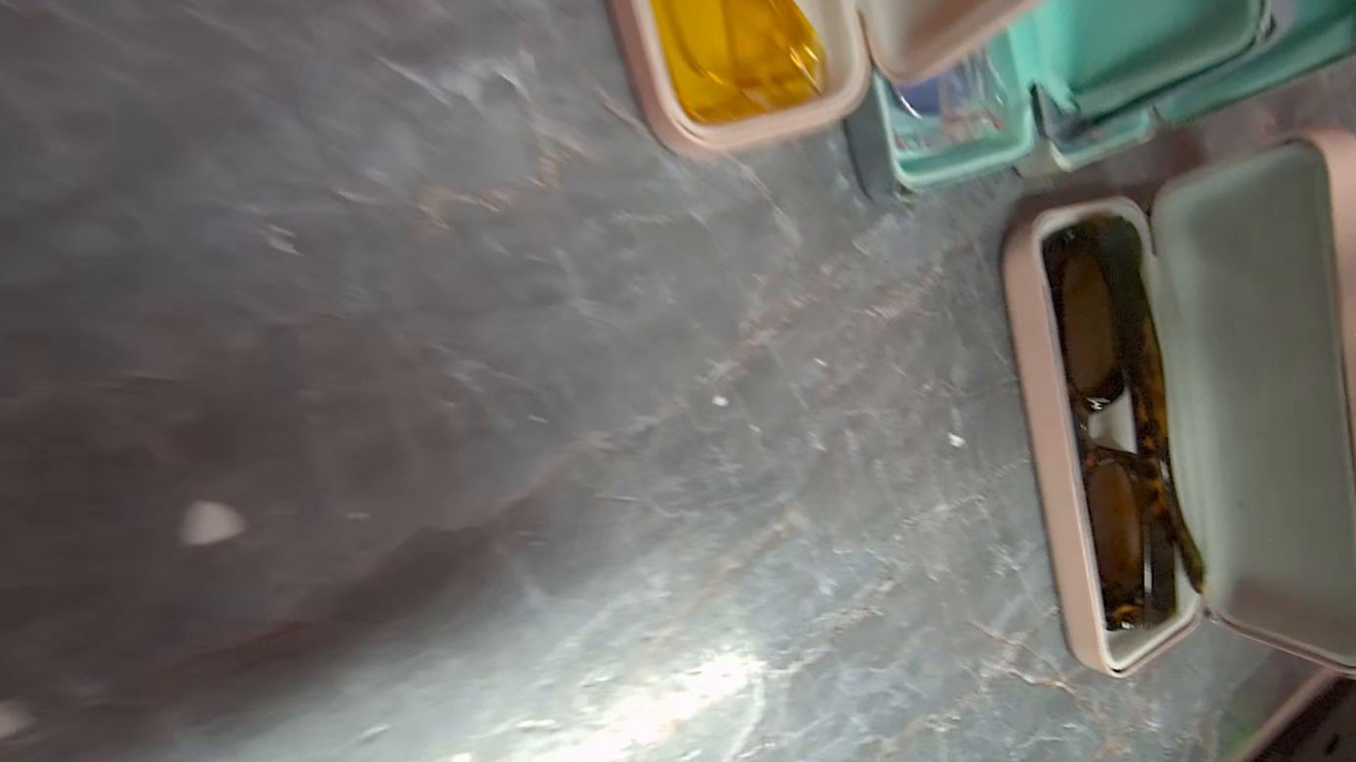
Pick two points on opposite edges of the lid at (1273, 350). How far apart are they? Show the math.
Real span ≈ 16.6 cm
Endpoints: (1252, 155), (1307, 656)
Apparent span = sqrt((1307 - 1252)^2 + (656 - 155)^2) = 504 px
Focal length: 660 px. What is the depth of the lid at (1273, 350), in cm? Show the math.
Distance from the camera = focal length * real span / apparent span = 660 * 16.6 / 504 = 21.7 cm
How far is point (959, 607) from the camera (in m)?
0.239
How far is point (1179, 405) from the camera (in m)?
0.263
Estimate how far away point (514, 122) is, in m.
0.168
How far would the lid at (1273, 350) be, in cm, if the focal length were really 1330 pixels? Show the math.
Distance from the camera = focal length * real span / apparent span = 1330 * 16.6 / 504 = 43.8 cm
